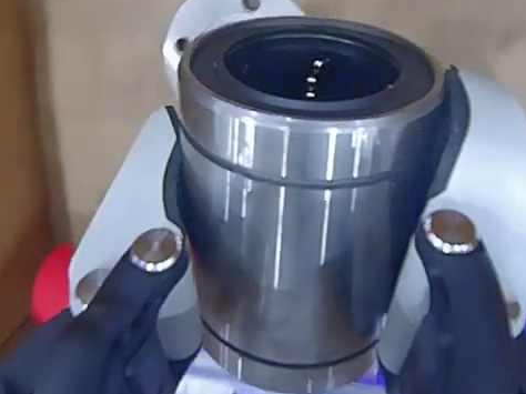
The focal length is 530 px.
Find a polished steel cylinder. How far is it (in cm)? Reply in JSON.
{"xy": [313, 124], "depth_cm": 8.4}
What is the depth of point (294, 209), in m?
0.090
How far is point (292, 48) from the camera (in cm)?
11.9
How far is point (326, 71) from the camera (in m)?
0.119
